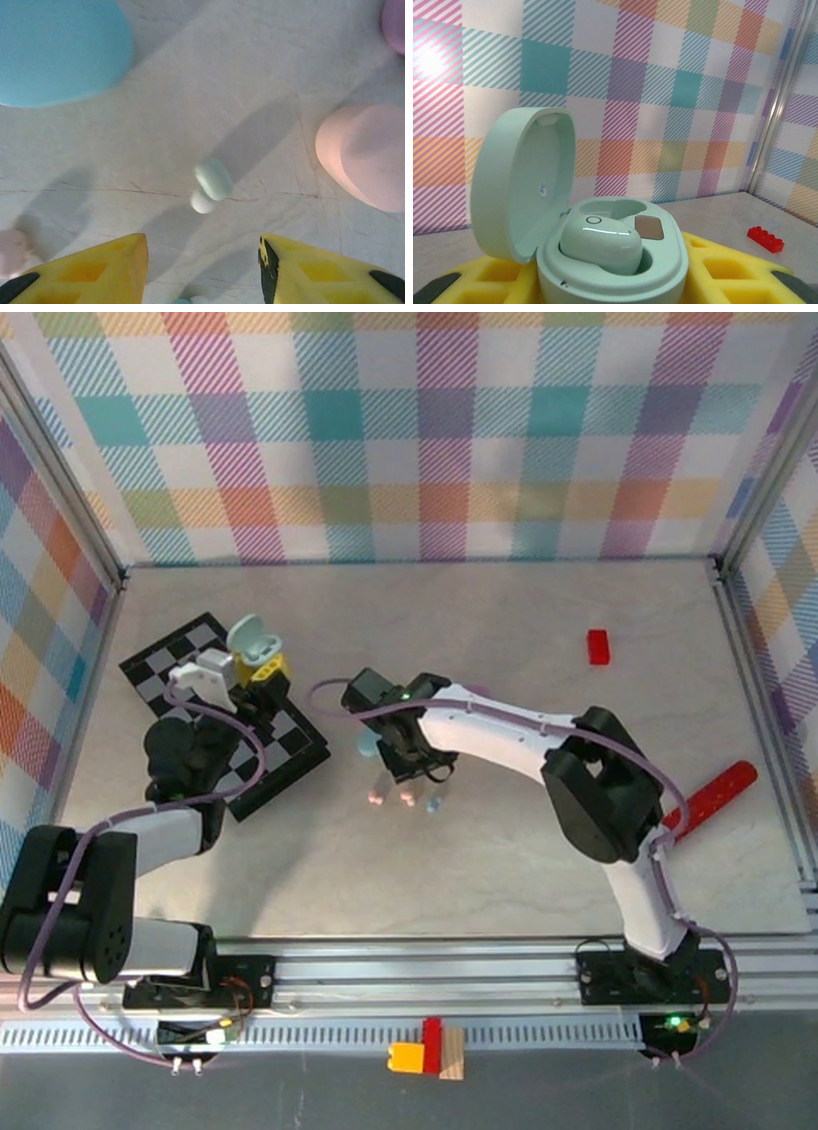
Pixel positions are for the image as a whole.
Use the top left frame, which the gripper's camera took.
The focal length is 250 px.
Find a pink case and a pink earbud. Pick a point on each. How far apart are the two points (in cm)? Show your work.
Pink case: pixel (367, 159), depth: about 11.2 cm
Pink earbud: pixel (11, 254), depth: about 10.9 cm
Difference in the image plane: about 16.5 cm
Depth difference = 11.2 - 10.9 = 0.3 cm
Total distance = sqrt(difference in the image plane^2 + depth difference^2) = sqrt(16.5^2 + 0.3^2) = 16.5 cm
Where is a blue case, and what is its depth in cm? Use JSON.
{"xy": [57, 51], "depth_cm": 8.4}
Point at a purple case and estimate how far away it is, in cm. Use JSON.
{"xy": [396, 26], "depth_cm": 12.5}
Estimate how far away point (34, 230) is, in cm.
11.9
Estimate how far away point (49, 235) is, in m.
0.12
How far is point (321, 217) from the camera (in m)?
0.14
